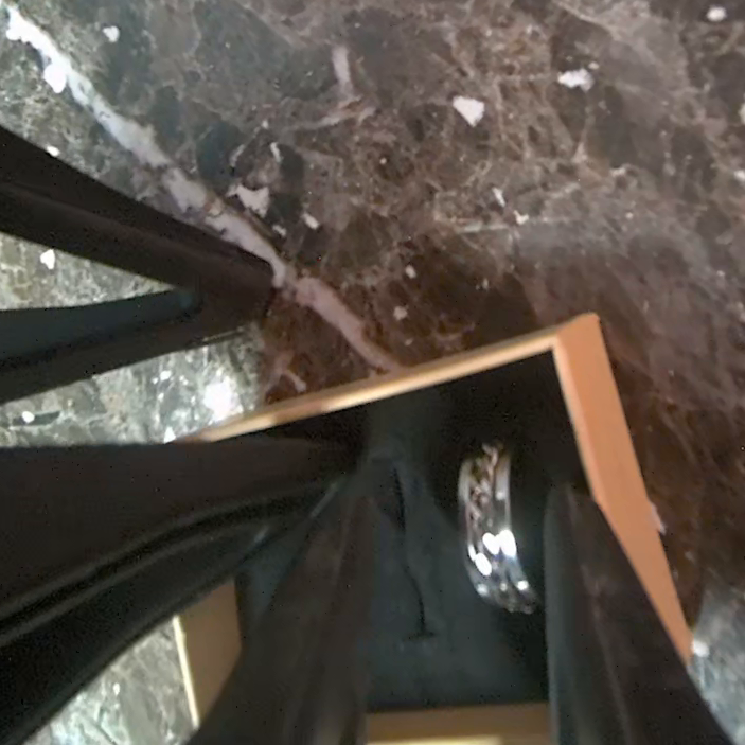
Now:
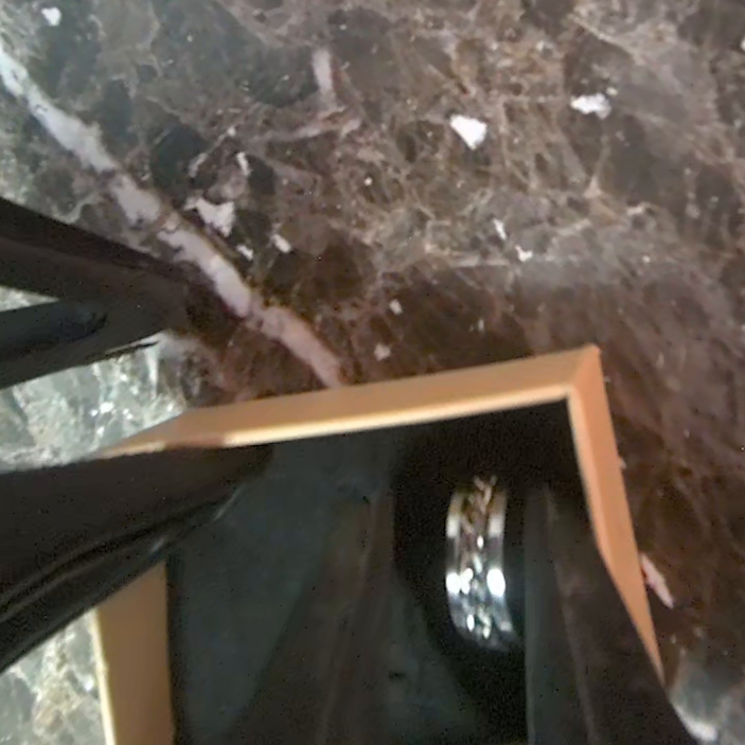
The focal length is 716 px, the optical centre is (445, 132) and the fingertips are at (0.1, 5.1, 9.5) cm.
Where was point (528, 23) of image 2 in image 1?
[517, 10]
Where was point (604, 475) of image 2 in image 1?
[596, 423]
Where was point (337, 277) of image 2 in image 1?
[359, 248]
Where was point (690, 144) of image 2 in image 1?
[665, 109]
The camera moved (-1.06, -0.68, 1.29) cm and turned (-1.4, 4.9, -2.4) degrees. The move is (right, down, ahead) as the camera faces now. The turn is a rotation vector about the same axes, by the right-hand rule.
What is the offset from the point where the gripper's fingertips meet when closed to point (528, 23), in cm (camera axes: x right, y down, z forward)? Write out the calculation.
Same point in image 1: (517, 10)
Lens distortion: small
Without the rotation = (517, 10) rotated by (1.4, -4.9, 2.4) degrees = (461, -6)
Parallax in x = 461 - 528 = -67 px
Pixels from centre = 461 - 445 = 16 px
Depth = (focal length * move right - pixels from centre * move ahead) / parallax = (716 * (-1.06) - 16 * 1.29) / (-67) = (-758.96 - 20.64) / (-67) = -779.6 / (-67) = 11.6 cm
Right of the camera ≈ 1.3 cm
Down from the camera ≈ -1.6 cm
Offset = (right, down, depth) - fingertips = (1.3, -1.6, 11.6) - (0.1, 5.1, 9.5) = (1.2, -6.7, 2.1) cm
Between the fingers? no
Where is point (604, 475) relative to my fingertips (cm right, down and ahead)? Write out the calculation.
Same point in image 1: (596, 423)
Lens distortion: small
Without the rotation = (596, 423) rotated by (1.4, -4.9, 2.4) degrees = (520, 404)
Parallax in x = 520 - 604 = -84 px
Pixels from centre = 520 - 445 = 75 px
Depth = (focal length * move right - pixels from centre * move ahead) / parallax = (716 * (-1.06) - 75 * 1.29) / (-84) = (-758.96 - 96.75) / (-84) = -855.71 / (-84) = 10.2 cm
Right of the camera ≈ 2.3 cm
Down from the camera ≈ 4.6 cm
Offset = (right, down, depth) - fingertips = (2.3, 4.6, 10.2) - (0.1, 5.1, 9.5) = (2.2, -0.5, 0.7) cm
Between the fingers? maybe
